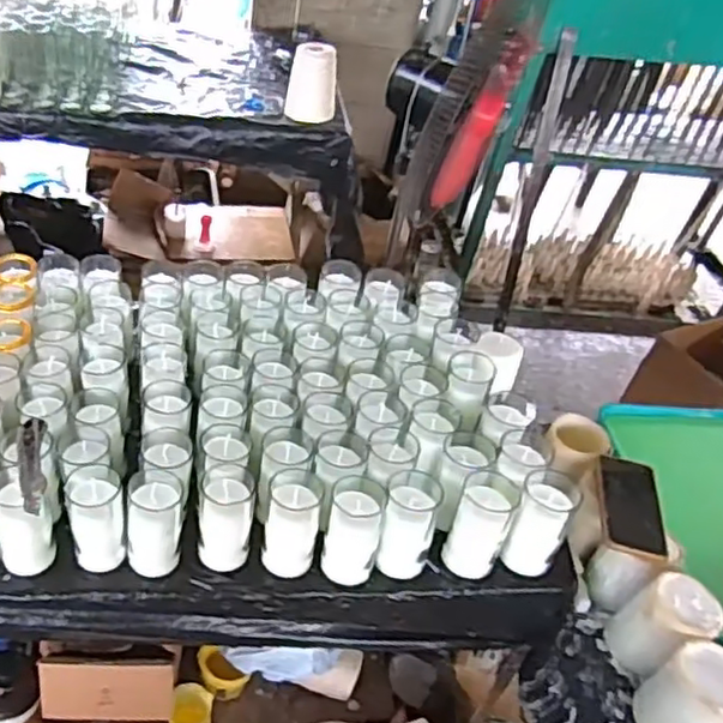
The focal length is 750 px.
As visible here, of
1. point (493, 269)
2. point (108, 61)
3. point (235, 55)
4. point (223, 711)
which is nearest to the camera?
point (223, 711)

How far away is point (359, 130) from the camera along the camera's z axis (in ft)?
9.34

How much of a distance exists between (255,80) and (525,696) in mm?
1713

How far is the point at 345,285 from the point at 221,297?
20.7 cm

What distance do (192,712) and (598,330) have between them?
1895mm

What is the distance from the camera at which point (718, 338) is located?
2289 millimetres

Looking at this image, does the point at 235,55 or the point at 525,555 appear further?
the point at 235,55

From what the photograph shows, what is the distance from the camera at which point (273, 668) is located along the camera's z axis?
3.978 ft

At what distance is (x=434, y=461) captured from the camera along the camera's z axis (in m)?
1.01

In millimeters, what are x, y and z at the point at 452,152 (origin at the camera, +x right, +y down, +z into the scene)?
(156, -380, 1436)

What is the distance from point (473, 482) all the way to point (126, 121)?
140.5cm

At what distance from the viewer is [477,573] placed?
38.38 inches

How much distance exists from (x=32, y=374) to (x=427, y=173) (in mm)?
802

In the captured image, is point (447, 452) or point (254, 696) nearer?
point (447, 452)

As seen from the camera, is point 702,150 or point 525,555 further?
point 702,150

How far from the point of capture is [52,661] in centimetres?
102.7

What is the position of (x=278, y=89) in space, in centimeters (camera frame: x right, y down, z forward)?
(-24.1, -76.4, 211.9)

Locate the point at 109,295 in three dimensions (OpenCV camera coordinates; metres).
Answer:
(-0.380, -0.100, 1.082)

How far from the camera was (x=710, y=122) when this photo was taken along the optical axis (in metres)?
2.37

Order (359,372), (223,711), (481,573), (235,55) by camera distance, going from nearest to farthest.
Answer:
(481,573) → (359,372) → (223,711) → (235,55)

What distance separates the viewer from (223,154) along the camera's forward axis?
1927 mm

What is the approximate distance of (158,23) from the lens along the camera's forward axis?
233.8 cm

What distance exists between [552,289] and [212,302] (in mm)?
1748
